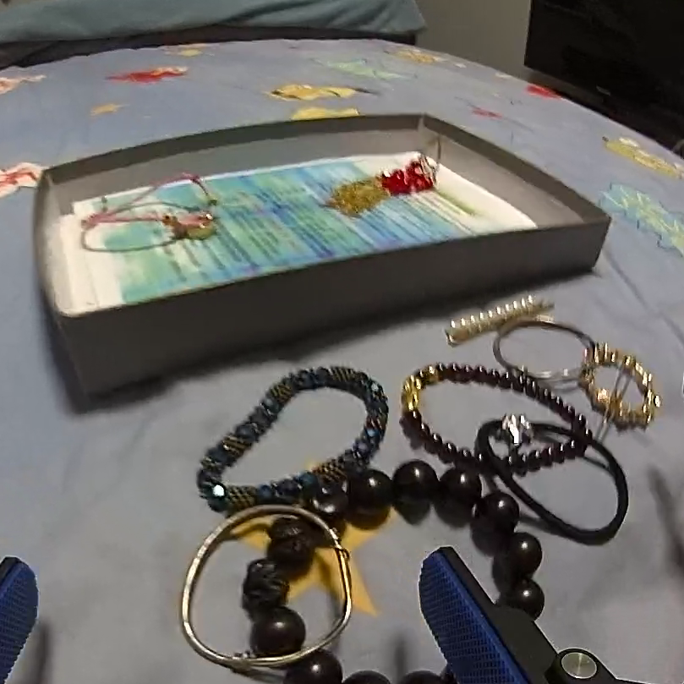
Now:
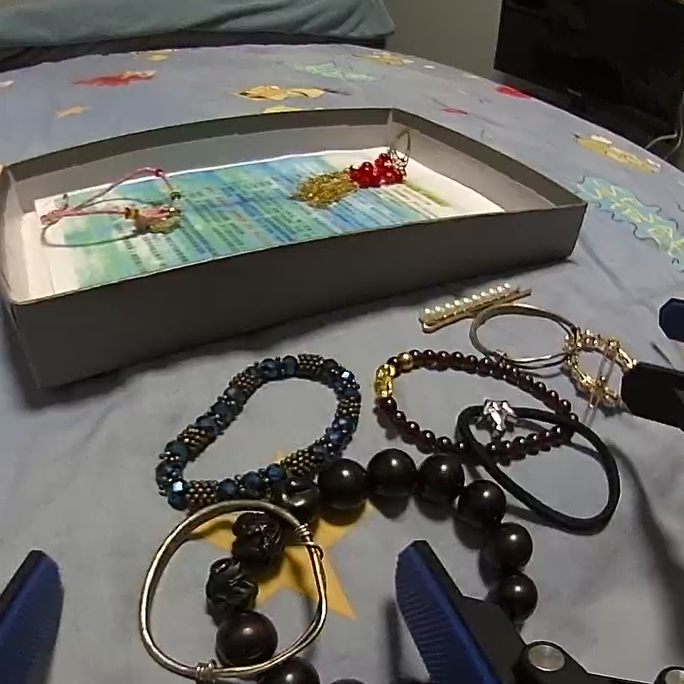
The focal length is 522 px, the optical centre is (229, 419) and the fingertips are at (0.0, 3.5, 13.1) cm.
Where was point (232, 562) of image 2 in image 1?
[267, 562]
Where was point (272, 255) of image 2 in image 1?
[308, 269]
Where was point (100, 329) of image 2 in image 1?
[142, 337]
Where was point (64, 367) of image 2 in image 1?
[109, 373]
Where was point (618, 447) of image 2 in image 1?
[629, 462]
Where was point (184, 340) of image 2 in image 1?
[222, 348]
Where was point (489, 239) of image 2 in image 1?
[515, 254]
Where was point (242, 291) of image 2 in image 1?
[278, 302]
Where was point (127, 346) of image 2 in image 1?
[168, 353]
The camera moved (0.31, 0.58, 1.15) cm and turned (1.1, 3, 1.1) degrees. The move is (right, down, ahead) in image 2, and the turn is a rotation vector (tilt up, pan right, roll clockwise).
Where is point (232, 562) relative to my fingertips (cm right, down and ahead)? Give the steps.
Match in image 1: (267, 562)
Lens distortion: small
Corrected for the turn = (267, 562) rotated by (-1.1, -3, -1.1) degrees = (243, 572)
Disparity in x = 243 - 232 = 11 px
Pixels from centre = 243 - 229 = 14 px
Depth = (focal length · move right - pixels from centre · move ahead) / disparity = (522 · 0.31 - 14 · 1.15) / 11 = (161.82 - 16.1) / 11 = 145.72 / 11 = 13.2 cm
Right of the camera = (x - centre x) · depth / focal length = (232 - 229) · 13.2 / 522 = 0.1 cm
Down from the camera = (y - centre y) · depth / focal length = (562 - 419) · 13.2 / 522 = 3.6 cm
Offset = (right, down, depth) - fingertips = (0.1, 3.6, 13.2) - (0.0, 3.5, 13.1) = (0.1, 0.1, 0.1) cm
Would closing now pinch that exact spot? yes
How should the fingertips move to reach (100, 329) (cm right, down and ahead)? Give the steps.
Match in image 1: (142, 337)
Lens distortion: too large to triangulate
Depth by eye ≈ 16.6 cm
Right of the camera ≈ -4.3 cm
Down from the camera ≈ -3.0 cm
Offset = (right, down, depth) - fingertips = (-4.3, -3.0, 16.6) - (0.0, 3.5, 13.1) = (-4.3, -6.5, 3.5) cm
Would closing now pinch that exact spot? no
